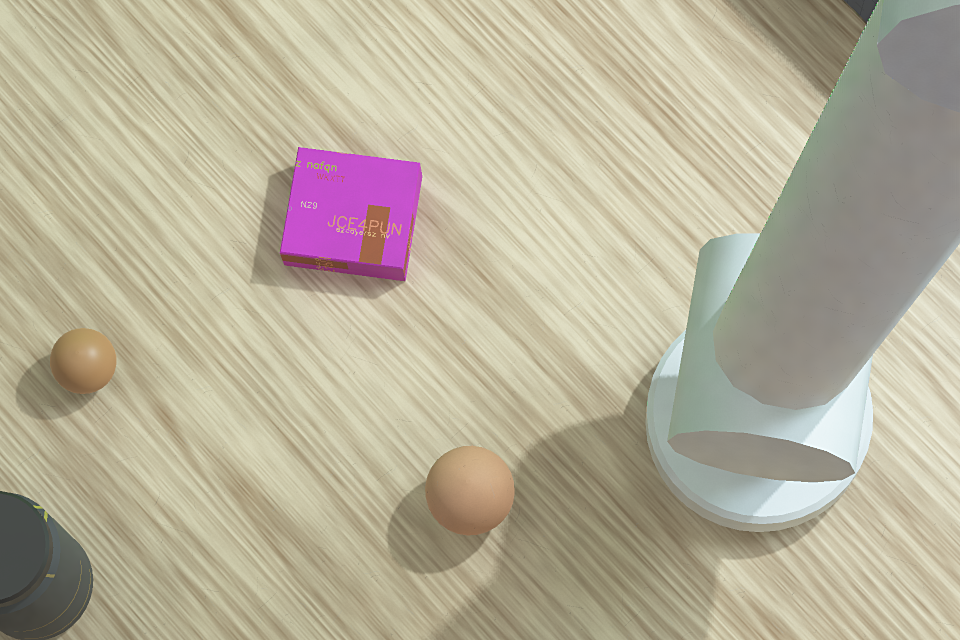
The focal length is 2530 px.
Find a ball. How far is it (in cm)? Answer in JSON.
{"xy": [83, 361], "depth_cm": 162.0}
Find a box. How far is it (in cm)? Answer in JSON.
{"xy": [351, 214], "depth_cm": 165.3}
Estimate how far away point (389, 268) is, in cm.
164.6
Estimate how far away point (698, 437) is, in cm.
144.5
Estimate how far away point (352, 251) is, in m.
1.646
